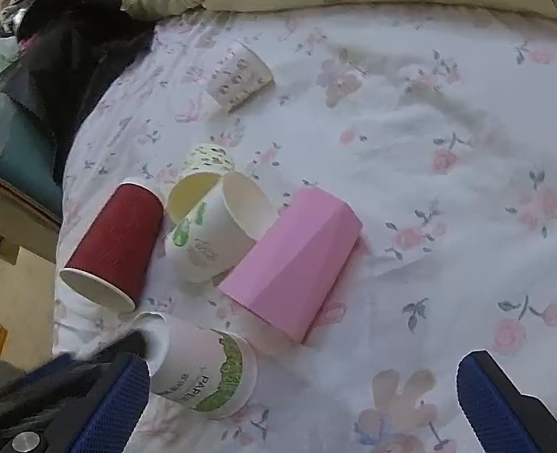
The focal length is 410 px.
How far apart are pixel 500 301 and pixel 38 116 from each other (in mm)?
741

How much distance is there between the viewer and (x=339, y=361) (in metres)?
0.257

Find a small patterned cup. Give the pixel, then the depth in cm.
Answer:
(239, 75), 44.8 cm

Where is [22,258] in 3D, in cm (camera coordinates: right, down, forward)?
(-145.8, 16.2, 198.6)

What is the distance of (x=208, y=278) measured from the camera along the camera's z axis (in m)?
0.338

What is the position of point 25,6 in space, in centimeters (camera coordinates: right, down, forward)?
(-80.0, -69.5, 95.7)

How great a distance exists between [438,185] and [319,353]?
5.79 inches

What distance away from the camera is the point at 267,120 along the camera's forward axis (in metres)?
0.439

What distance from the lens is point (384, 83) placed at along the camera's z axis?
35.8cm

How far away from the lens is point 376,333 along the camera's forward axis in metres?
0.252

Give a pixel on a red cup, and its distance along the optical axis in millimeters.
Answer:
(114, 247), 377 millimeters

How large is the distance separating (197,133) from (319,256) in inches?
11.87

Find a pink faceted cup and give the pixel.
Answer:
(292, 260)

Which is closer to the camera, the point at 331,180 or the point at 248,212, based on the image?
the point at 248,212

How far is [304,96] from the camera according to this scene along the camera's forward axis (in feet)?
1.393

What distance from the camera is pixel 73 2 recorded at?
3.097 feet

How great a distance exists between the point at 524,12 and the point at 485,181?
186 millimetres

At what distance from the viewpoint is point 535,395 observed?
0.173 m

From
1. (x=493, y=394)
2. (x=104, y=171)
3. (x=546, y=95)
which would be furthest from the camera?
(x=104, y=171)

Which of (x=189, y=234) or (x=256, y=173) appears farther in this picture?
(x=256, y=173)
